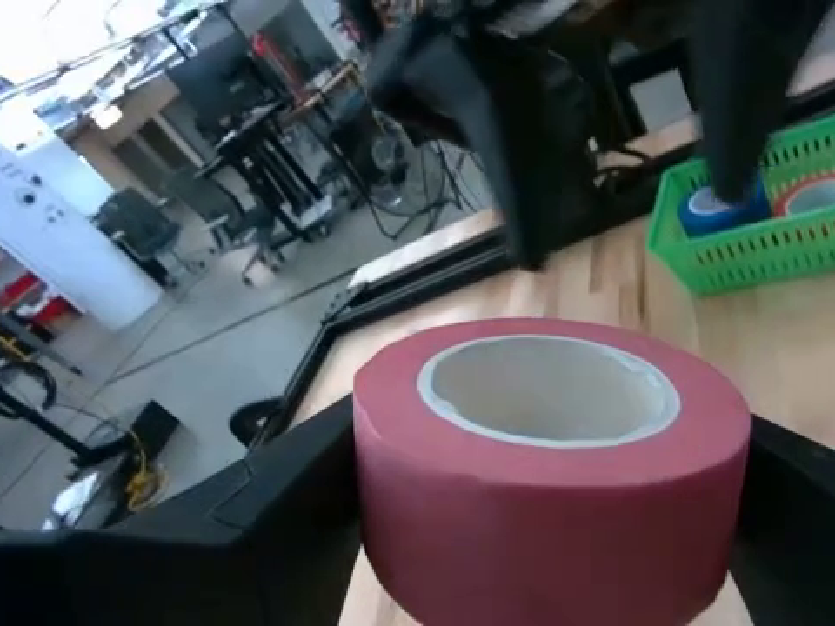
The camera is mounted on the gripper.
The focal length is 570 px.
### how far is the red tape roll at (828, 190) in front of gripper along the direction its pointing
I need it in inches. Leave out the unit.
12.3

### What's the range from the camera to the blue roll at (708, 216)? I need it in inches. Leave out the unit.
16.2

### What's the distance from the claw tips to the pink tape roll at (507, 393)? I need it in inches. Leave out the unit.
0.3

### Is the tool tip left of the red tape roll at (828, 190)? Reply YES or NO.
YES

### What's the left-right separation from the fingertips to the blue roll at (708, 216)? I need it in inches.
right: 6.1

